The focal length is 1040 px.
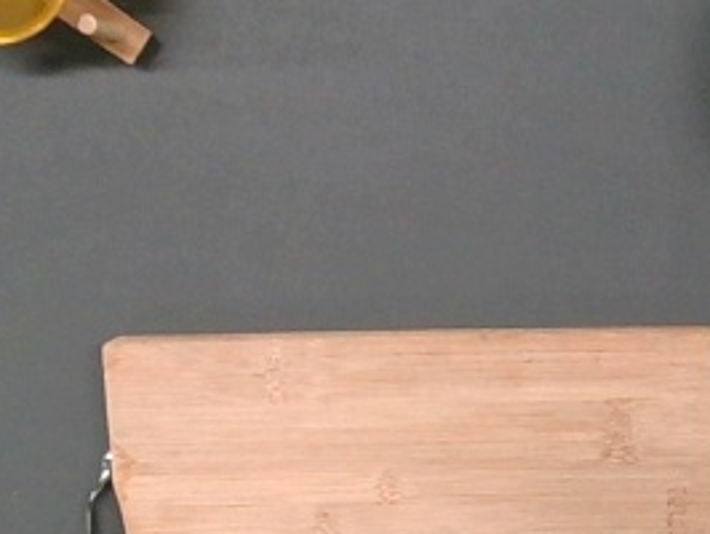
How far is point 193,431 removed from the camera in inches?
22.06

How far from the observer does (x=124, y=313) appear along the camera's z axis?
22.42 inches

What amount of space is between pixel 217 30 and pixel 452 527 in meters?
0.288

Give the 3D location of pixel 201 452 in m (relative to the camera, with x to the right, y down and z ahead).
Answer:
(-0.082, 0.101, 0.561)

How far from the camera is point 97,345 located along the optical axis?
57.3cm

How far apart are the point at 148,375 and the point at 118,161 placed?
114mm

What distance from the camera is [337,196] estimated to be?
21.68 inches

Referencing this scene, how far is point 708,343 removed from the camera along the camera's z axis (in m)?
0.524

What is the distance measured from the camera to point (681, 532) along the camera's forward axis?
0.535 meters

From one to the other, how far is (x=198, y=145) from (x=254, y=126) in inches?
1.23

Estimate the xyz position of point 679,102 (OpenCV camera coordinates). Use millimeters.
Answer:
(167, -84, 526)

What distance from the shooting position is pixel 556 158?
536 mm

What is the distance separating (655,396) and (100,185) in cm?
31.3

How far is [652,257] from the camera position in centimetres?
53.5

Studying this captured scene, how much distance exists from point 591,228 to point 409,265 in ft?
0.319

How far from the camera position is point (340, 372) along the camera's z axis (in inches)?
21.61

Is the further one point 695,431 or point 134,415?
point 134,415

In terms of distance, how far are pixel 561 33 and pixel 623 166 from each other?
7.5cm

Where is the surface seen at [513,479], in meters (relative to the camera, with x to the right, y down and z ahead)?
(0.085, 0.114, 0.543)
